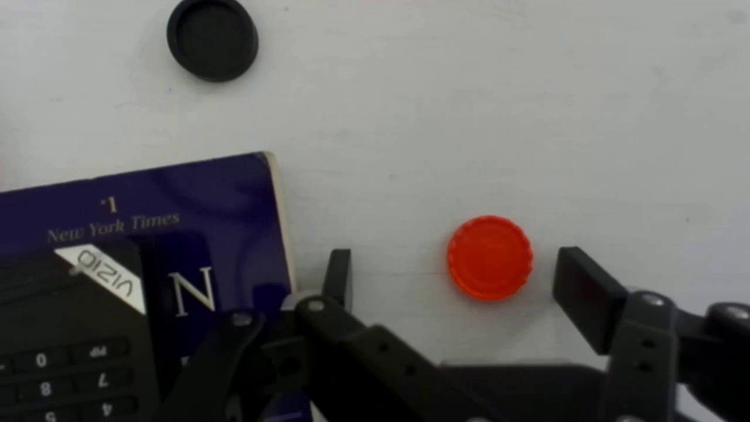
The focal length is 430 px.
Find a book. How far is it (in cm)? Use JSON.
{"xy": [201, 207], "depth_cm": 13.3}
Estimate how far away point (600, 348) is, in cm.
13.4
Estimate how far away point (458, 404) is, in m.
0.074
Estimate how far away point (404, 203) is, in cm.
16.5
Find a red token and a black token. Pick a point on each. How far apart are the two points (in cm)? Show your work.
Red token: at (490, 255), depth ≈ 16.1 cm
Black token: at (212, 33), depth ≈ 15.9 cm
Difference in the image plane ≈ 13.3 cm
Depth difference = 16.1 − 15.9 = 0.2 cm
Total distance = √(difference in the image plane² + depth difference²) = √(13.3² + 0.2²) = 13.3 cm
